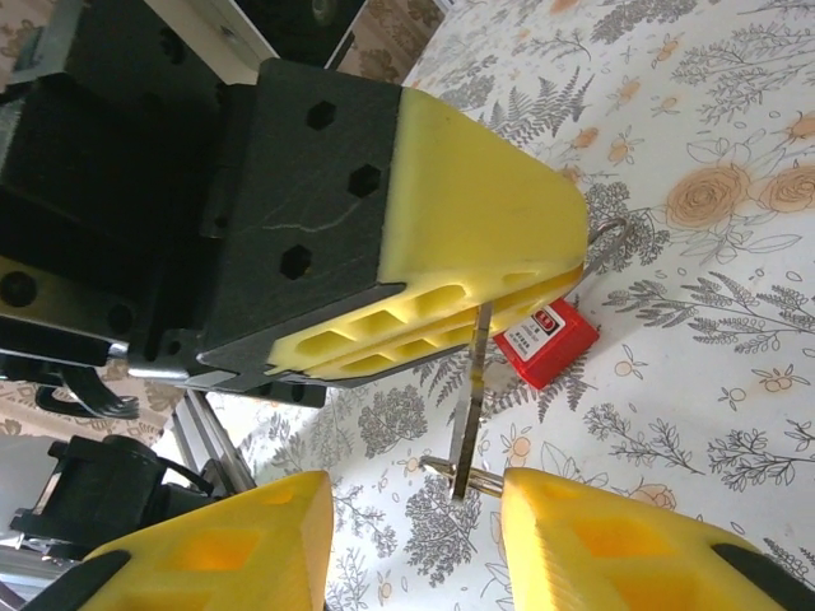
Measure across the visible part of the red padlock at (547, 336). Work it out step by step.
True size ≈ 4.4 cm
Opposite edges: (513, 367), (577, 311)
Apparent size = √((577 − 513)² + (367 − 311)²) = 85 px
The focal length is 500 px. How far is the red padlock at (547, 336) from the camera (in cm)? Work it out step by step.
Depth = focal length × true size / apparent size = 500 × 4.4 / 85 = 25.9 cm
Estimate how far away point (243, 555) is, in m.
0.07
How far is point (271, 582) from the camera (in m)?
0.06
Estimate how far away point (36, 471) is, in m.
0.33
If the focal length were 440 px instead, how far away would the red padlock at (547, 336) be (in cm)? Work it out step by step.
Depth = focal length × true size / apparent size = 440 × 4.4 / 85 = 22.8 cm
